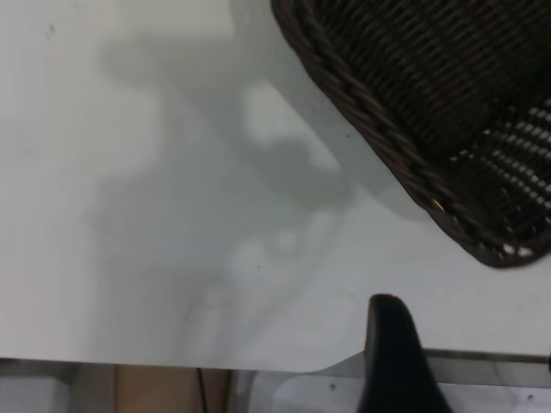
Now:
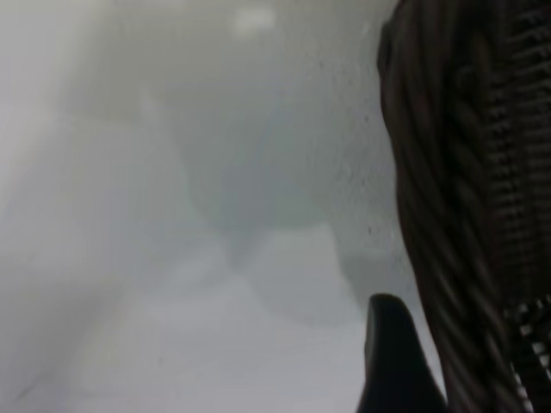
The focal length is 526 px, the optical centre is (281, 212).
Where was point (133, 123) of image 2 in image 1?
[188, 126]
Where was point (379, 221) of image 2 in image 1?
[355, 129]
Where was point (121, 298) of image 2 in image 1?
[220, 236]
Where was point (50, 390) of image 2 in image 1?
[200, 313]
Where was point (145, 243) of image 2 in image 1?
[220, 196]
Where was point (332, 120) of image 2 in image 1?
[298, 79]
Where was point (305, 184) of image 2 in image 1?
[299, 124]
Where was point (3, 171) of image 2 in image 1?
[130, 181]
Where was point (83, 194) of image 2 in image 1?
[176, 178]
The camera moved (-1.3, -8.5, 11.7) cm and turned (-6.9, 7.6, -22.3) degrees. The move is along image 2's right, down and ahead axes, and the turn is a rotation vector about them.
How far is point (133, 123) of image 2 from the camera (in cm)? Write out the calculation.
Match in image 1: (188, 126)
Lens distortion: small
With the camera's turn undone = (188, 126) rotated by (6.9, -7.6, 22.3) degrees = (167, 12)
Disparity in y = 12 − 123 = -111 px
Pixels from centre = 12 − 212 = -200 px
Depth = (focal length × move down − pixels from centre × move ahead) / disparity = (526 × (-8.5) − (-200) × 11.7) / (-111) = (-4471 − (-2340)) / (-111) = -2131 / (-111) = 19.2 cm
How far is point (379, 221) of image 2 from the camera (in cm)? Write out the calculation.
Match in image 1: (355, 129)
Lens distortion: small
With the camera's turn undone = (355, 129) rotated by (6.9, -7.6, 22.3) degrees = (326, 87)
Disparity in y = 87 − 221 = -134 px
Pixels from centre = 87 − 212 = -125 px
Depth = (focal length × move down − pixels from centre × move ahead) / disparity = (526 × (-8.5) − (-125) × 11.7) / (-134) = (-4471 − (-1462.5)) / (-134) = -3008.5 / (-134) = 22.5 cm
